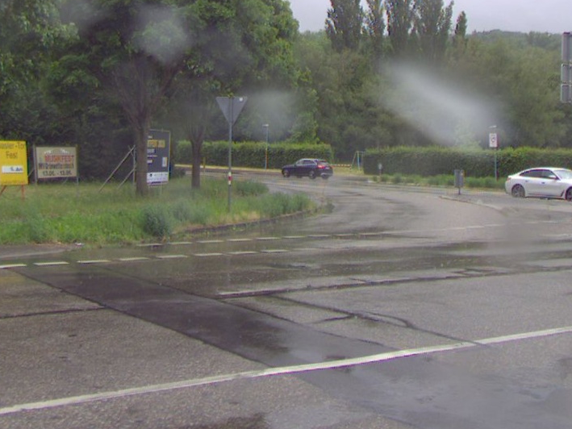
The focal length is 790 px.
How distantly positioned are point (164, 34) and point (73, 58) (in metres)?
3.33

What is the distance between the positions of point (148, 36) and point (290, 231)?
23.1ft

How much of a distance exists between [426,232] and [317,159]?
49015 mm

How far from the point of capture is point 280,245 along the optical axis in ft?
73.4

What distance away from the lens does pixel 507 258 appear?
12.9m

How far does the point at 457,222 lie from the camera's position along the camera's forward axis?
19767mm

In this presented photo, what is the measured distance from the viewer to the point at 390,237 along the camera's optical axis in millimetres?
15769

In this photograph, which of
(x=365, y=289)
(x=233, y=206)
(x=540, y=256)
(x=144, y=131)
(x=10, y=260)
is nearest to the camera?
(x=365, y=289)

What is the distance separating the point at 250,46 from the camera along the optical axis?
88.9 ft

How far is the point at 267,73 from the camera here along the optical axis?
36.8m

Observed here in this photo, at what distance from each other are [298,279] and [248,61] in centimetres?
2055

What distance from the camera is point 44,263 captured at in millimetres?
14575

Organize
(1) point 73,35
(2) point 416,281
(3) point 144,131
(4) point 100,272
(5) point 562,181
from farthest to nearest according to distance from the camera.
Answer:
1. (5) point 562,181
2. (3) point 144,131
3. (1) point 73,35
4. (4) point 100,272
5. (2) point 416,281

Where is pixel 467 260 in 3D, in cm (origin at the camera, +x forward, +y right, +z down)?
(1246, 269, 64)

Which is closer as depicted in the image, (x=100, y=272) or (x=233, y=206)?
(x=100, y=272)

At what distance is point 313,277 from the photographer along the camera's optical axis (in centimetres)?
1023

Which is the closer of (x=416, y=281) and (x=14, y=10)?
(x=416, y=281)

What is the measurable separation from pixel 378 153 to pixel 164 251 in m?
59.0

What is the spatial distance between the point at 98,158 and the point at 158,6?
27.4 meters

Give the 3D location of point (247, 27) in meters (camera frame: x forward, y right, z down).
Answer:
(25.50, -1.28, -5.82)

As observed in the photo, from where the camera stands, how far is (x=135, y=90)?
2788 cm

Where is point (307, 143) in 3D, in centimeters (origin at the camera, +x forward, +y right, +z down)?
(7894, 205, -668)
